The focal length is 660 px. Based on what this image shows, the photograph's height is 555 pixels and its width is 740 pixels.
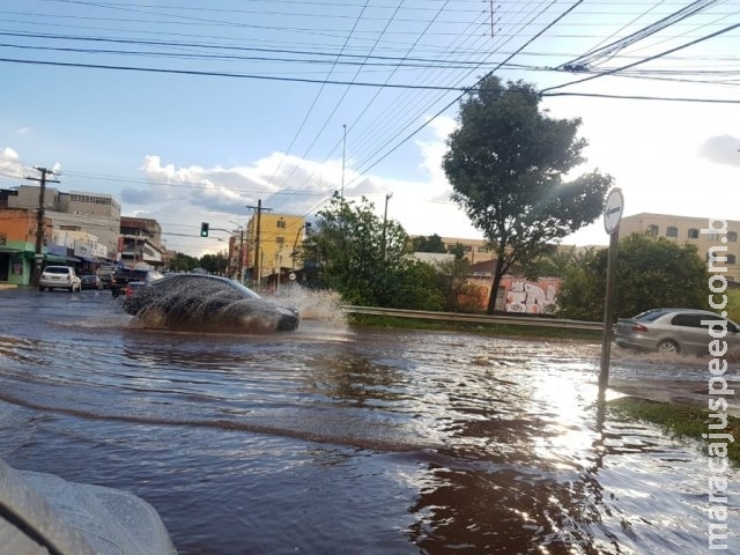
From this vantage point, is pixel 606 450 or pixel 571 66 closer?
pixel 606 450

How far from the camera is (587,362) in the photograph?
603 inches

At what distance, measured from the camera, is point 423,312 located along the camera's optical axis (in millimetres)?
25234

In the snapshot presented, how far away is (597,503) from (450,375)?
634 centimetres

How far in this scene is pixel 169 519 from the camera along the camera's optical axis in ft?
12.6

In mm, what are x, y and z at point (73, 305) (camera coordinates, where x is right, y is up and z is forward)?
(-11194, -1069, 24766)

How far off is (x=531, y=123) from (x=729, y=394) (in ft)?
60.6

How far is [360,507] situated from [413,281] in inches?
932

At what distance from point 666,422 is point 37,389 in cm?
719

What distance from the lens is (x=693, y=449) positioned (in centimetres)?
643

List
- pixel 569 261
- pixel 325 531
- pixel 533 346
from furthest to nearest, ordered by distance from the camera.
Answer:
pixel 569 261, pixel 533 346, pixel 325 531

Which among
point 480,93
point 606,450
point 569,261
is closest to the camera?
point 606,450

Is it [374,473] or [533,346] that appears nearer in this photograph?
[374,473]

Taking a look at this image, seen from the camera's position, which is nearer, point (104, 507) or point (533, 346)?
point (104, 507)

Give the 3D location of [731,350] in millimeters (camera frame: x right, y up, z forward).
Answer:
(10033, -2039, 18219)

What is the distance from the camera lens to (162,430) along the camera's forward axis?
5.84 metres

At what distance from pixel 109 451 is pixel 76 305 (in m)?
21.8

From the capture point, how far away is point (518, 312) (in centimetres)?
3819

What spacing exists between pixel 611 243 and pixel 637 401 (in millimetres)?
2237

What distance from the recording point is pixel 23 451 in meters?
5.05

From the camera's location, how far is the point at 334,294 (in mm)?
26641

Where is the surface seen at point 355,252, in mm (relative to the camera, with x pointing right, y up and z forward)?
(-595, 1024, 27031)

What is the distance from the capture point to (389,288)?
27.4 meters
